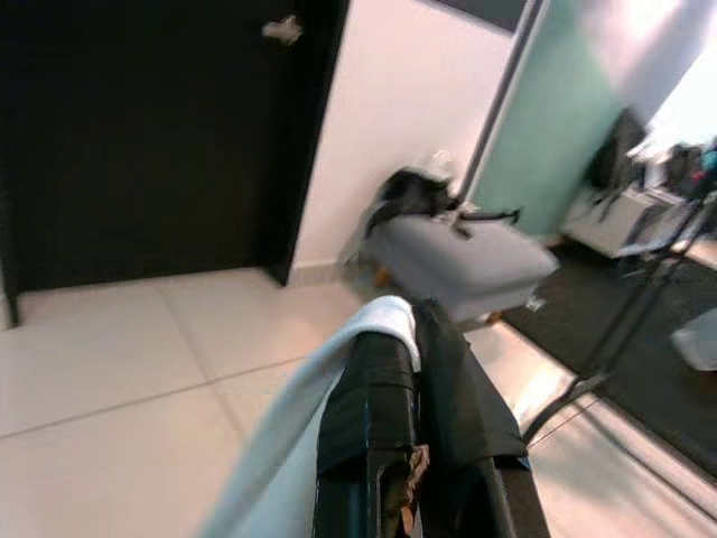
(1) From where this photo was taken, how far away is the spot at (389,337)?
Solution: It's roughly 8 cm from the lens.
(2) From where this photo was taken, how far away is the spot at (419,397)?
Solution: It's roughly 8 cm from the lens.
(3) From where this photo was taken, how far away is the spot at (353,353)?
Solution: It's roughly 8 cm from the lens.
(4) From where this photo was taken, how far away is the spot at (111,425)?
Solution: It's roughly 93 cm from the lens.
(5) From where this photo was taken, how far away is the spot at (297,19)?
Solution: It's roughly 121 cm from the lens.
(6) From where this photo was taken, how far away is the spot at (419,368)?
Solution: It's roughly 8 cm from the lens.
